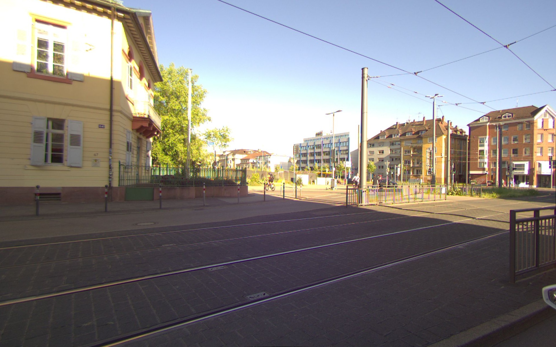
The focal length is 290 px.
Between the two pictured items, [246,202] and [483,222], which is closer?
[483,222]

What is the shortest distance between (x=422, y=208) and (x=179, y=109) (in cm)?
4779

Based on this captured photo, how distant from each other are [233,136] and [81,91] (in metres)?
48.5

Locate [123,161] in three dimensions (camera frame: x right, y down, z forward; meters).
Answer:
(-8.36, -0.73, 15.20)

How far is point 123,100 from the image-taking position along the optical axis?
14850 mm

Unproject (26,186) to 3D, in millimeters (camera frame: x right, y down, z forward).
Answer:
(-10800, 458, 12154)

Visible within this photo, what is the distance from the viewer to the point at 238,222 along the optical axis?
26.9 ft

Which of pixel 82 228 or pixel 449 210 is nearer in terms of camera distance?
pixel 82 228

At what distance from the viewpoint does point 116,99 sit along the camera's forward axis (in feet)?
45.5

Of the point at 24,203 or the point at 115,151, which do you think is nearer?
the point at 24,203

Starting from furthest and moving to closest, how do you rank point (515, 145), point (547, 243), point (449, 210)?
point (515, 145)
point (449, 210)
point (547, 243)

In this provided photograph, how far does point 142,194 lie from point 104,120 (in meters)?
3.87

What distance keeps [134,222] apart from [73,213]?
331 cm

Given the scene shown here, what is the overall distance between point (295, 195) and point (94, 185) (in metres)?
11.2

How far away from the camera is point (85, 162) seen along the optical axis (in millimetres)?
13277

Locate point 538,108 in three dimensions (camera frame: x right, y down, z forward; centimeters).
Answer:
(6437, -1615, 7114)

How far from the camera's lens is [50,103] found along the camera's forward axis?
12542 millimetres

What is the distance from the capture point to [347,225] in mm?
7753

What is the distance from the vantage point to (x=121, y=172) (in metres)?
14.6

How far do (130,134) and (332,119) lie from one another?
23.0 metres

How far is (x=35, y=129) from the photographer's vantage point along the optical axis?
39.9ft

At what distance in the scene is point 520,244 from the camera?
239 inches

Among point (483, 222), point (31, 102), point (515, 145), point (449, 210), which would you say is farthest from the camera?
point (515, 145)
